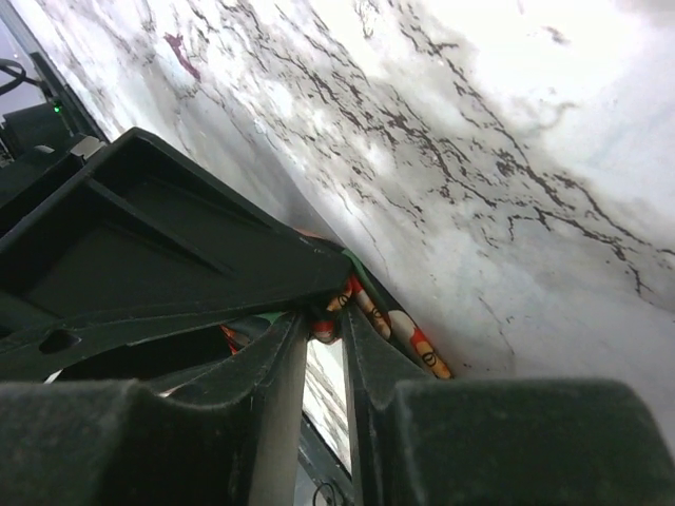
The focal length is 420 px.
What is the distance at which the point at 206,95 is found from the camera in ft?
0.545

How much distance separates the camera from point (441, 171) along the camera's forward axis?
8.9cm

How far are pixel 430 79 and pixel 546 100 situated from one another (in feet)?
0.077

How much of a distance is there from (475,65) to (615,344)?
57mm

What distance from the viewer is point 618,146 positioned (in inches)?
2.38

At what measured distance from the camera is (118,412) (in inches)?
1.47

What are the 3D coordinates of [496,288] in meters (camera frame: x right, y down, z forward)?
(0.035, 0.008, 0.094)

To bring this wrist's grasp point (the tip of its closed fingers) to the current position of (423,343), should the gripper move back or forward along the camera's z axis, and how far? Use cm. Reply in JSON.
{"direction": "back", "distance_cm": 2.3}

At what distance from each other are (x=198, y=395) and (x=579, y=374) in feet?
0.252

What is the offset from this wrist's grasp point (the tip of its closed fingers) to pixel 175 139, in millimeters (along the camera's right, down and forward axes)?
(-85, -83, 78)

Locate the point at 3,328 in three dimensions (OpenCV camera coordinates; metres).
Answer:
(-0.080, 0.017, 0.097)

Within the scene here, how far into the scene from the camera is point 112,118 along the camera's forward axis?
1.093ft

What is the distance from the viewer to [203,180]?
0.422ft

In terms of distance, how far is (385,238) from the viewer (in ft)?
0.387

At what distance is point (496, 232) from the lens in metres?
0.086

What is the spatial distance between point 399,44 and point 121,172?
3.54 inches

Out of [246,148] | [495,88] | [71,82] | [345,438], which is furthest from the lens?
[71,82]

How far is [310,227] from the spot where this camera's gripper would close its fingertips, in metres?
0.030

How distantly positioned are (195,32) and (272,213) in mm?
71

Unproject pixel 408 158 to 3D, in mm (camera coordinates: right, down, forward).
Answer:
(16, -22, 95)

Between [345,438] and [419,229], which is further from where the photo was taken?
[345,438]

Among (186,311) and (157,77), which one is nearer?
(186,311)

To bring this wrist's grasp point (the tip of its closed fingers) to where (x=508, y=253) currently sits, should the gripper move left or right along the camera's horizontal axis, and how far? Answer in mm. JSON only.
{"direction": "right", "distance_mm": 41}

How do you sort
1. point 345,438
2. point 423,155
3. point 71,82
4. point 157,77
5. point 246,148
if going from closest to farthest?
point 423,155, point 246,148, point 157,77, point 345,438, point 71,82

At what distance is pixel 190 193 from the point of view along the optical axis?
0.134 meters
